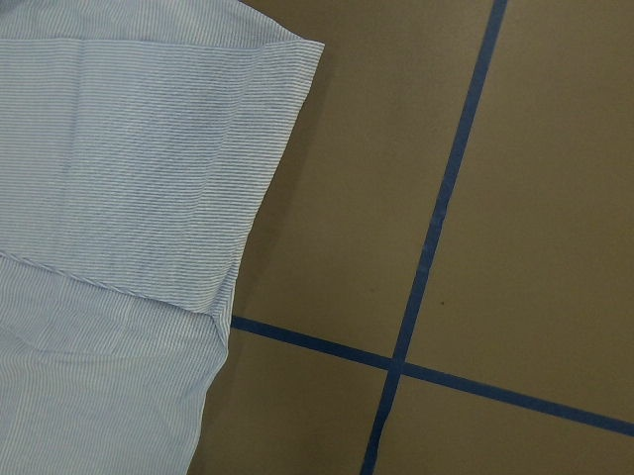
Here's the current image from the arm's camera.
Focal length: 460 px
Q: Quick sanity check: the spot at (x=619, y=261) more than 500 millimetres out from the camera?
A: No.
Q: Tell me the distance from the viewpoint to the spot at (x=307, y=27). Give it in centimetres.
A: Looks like 35.3 centimetres.
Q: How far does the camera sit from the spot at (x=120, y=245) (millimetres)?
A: Close to 357 millimetres.
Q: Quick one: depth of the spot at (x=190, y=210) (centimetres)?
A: It's 35.2 centimetres away.
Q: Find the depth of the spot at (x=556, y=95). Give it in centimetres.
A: Close to 34.7 centimetres.
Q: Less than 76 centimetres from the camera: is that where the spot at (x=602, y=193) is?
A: Yes.
